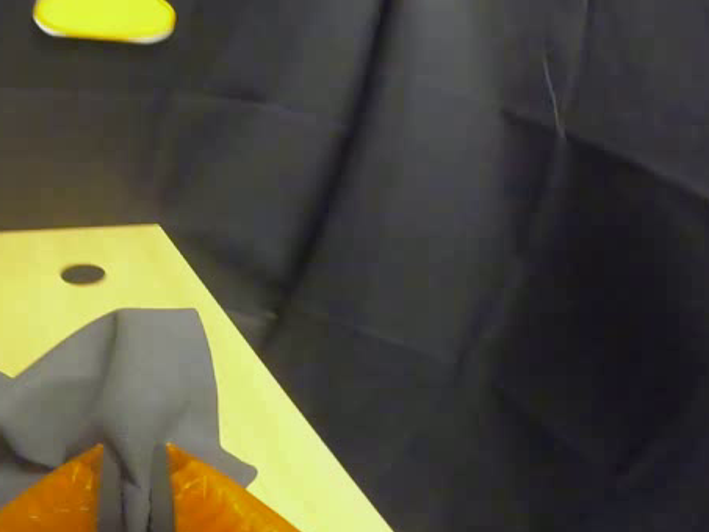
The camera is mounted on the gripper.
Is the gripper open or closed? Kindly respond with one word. Closed
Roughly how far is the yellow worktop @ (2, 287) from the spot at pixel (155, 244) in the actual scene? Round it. Between the yellow worktop @ (2, 287) and the spot at pixel (155, 244), the distance is 23 cm.
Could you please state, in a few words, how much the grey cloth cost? The photo cannot show that.
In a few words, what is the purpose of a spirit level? Checking whether a surface is level.
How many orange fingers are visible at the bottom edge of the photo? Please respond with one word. Two
